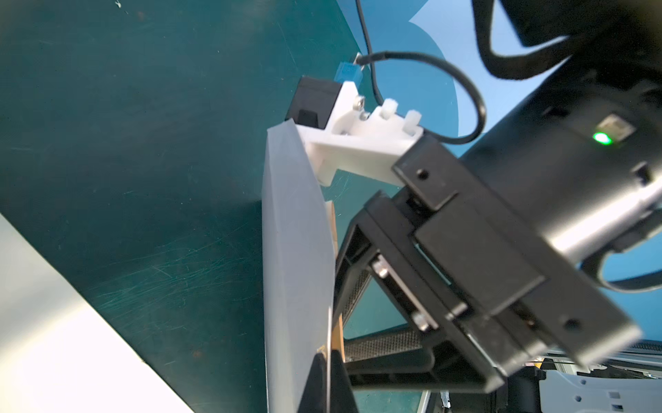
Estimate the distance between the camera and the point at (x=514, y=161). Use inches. About 3.2 in
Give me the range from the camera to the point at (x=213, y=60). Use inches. About 8.8 in
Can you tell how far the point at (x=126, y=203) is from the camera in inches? About 6.3 in
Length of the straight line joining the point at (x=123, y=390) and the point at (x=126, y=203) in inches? About 4.4 in
